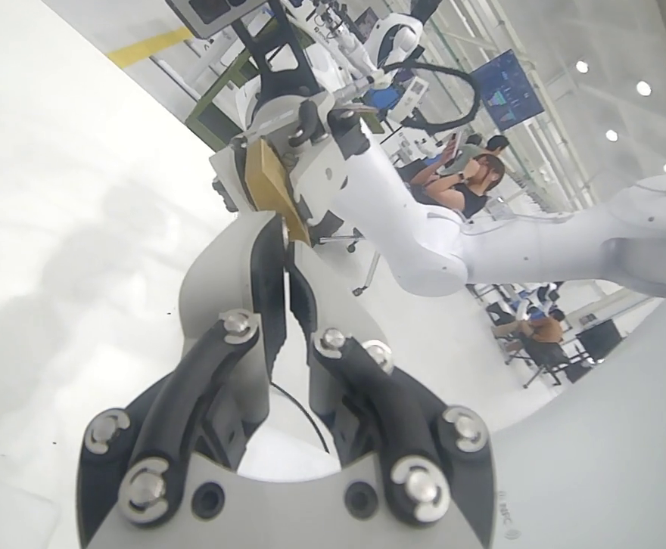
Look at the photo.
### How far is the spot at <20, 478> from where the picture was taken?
21.1cm

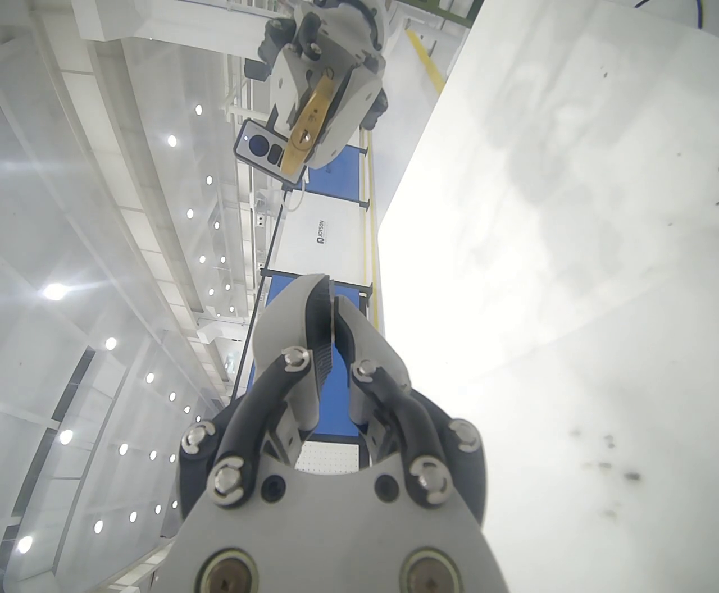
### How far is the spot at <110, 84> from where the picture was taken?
298.8cm

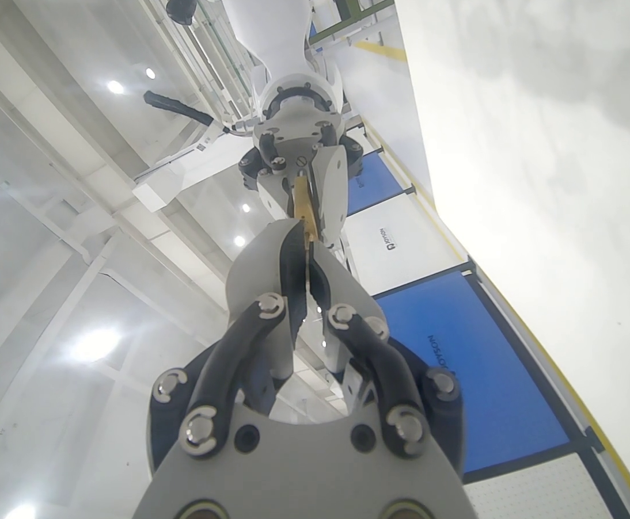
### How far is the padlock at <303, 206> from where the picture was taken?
14.4cm

